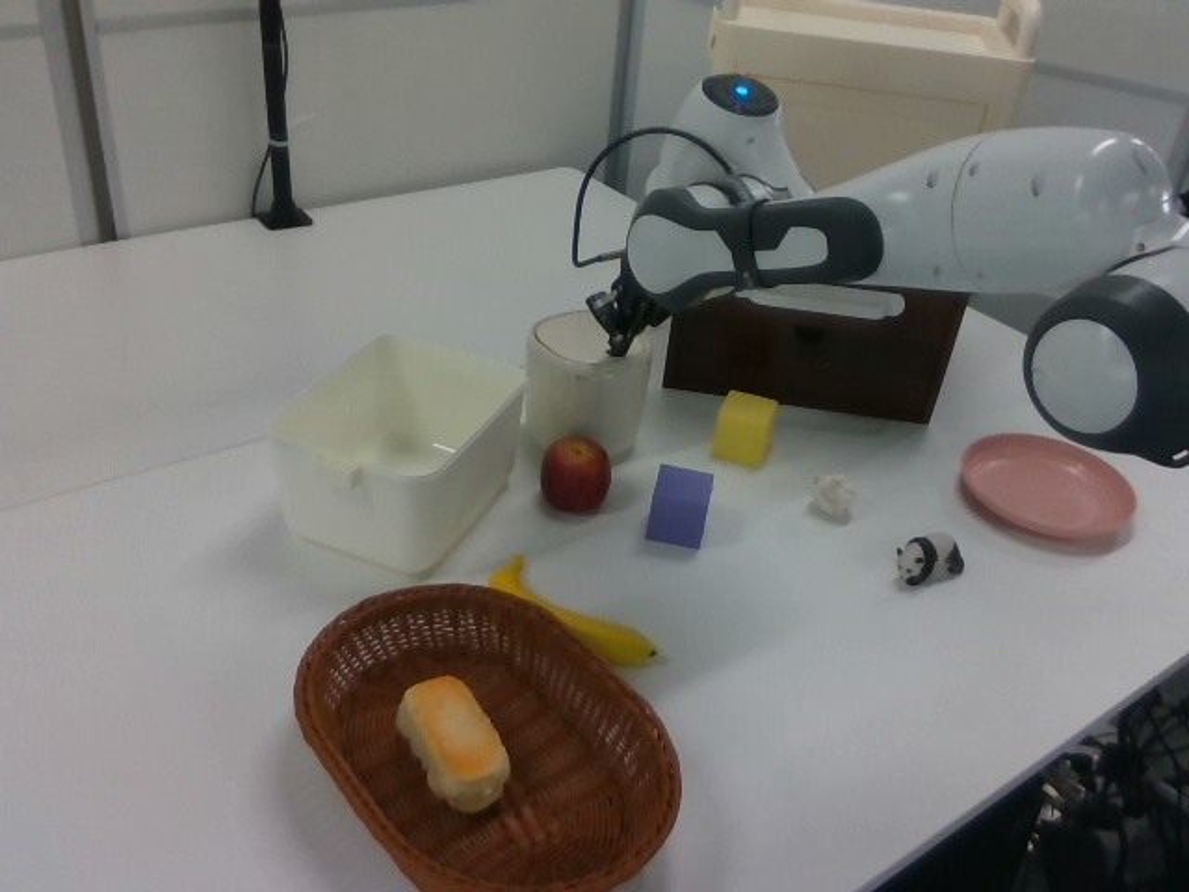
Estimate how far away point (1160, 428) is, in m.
0.628
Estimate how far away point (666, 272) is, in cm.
92.6
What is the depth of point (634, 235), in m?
0.942
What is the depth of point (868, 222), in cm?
78.8
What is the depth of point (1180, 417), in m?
0.622
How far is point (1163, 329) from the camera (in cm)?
61.8
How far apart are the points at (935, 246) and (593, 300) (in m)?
0.455
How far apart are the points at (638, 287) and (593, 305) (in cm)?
5.5
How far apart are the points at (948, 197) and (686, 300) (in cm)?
24.7
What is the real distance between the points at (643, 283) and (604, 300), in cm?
20.8
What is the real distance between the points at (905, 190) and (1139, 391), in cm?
23.1
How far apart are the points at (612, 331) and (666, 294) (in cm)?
25.7
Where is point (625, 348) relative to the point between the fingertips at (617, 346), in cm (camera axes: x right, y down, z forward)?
0.8, 0.3, -1.1
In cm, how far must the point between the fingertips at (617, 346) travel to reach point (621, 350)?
1.5
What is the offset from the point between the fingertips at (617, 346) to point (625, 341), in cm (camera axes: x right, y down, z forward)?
0.7, -0.4, -2.8
